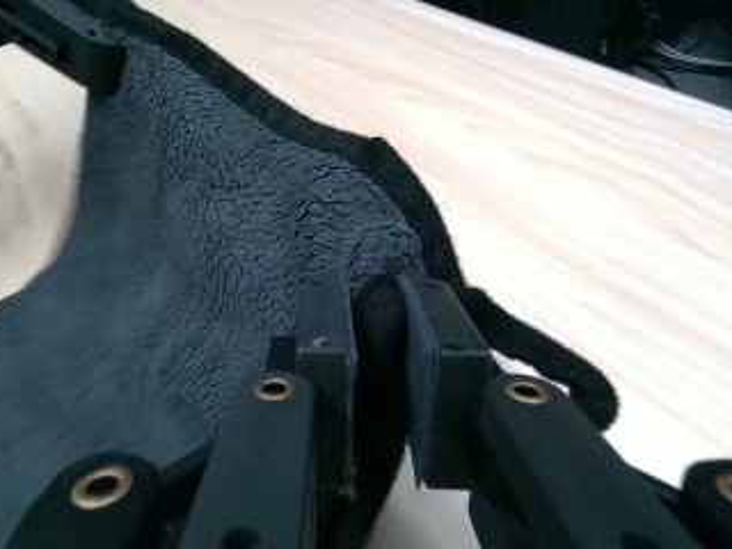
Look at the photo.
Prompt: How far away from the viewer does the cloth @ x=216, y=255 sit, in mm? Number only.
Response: 157

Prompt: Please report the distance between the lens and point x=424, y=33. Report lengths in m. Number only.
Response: 0.387

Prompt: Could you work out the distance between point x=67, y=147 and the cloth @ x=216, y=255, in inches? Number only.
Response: 8.8

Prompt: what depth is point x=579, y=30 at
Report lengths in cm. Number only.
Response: 140.5

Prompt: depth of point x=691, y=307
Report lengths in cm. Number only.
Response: 21.3

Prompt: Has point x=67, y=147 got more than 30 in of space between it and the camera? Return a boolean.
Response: False

